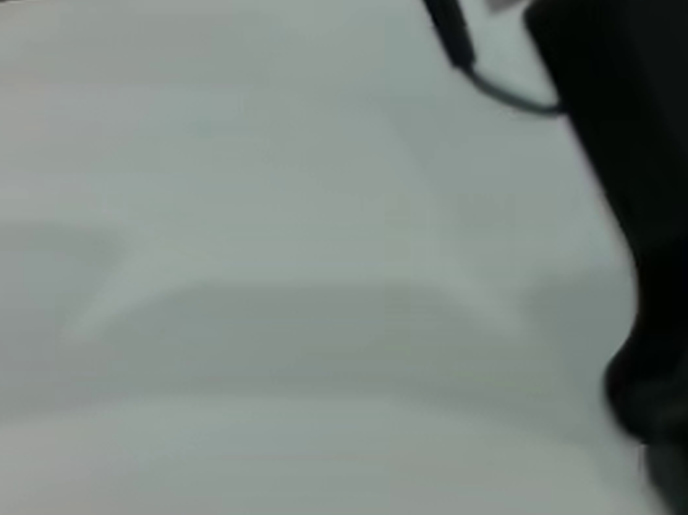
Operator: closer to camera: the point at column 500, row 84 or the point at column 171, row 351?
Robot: the point at column 171, row 351
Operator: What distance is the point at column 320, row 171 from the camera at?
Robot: roughly 592 mm
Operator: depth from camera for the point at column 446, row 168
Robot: roughly 588 mm
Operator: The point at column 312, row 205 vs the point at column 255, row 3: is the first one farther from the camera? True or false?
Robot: false
